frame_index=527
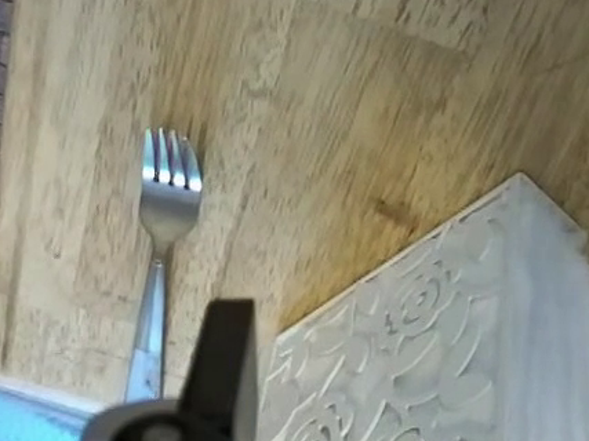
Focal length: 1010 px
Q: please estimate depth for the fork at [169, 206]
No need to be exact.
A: About 45 cm.
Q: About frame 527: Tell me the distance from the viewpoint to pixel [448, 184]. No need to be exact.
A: About 42 cm.
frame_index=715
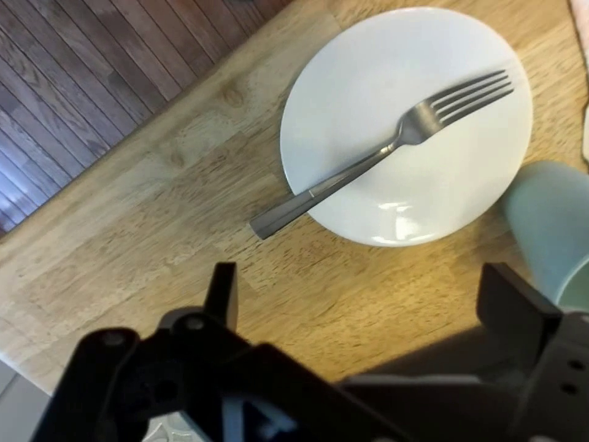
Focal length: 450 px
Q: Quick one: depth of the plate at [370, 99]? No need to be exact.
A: About 32 cm.
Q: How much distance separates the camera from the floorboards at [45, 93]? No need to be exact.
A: About 131 cm.
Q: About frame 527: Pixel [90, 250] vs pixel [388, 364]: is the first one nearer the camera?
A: Nope.
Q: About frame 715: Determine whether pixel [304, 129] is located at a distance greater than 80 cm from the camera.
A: Nope.
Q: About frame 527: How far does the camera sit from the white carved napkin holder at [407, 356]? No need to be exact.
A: About 38 cm.
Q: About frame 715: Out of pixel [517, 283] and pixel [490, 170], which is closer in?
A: Pixel [517, 283].
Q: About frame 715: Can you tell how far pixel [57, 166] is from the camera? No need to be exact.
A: About 143 cm.
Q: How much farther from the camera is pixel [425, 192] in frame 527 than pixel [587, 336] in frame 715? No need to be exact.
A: 31 cm.
